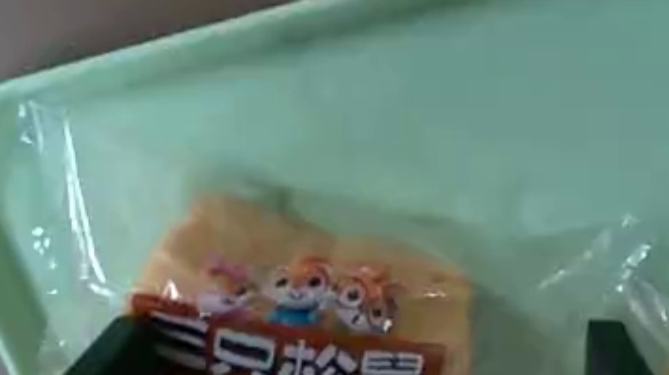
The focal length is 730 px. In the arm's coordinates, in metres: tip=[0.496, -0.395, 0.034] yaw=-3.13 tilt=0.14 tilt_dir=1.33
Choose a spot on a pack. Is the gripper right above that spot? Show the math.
Pack: at (302, 357)
Going straight down, the gripper lands at: (375, 330)
Offset right in the image ≈ -0.013 m
Offset up in the image ≈ 0.003 m
Image right, in the arm's axes = (cos(yaw), sin(yaw)) = (cos(-3.13), sin(-3.13)) = (-1.000, -0.012)
Image up, in the arm's axes = (-sin(yaw), cos(yaw)) = (0.012, -1.000)
Move = offset right * image right + offset up * image up = -0.013 * (-1.000, -0.012) + 0.003 * (0.012, -1.000) = (0.013, -0.003) m
Target = tip + move = (0.496, -0.395) + (0.013, -0.003) = (0.509, -0.398) m
Distance to move = sqrt(0.013^2 + (-0.003)^2) = 0.013 m
Lined up (within 0.02 m)? 0.013 < 0.02, so yes
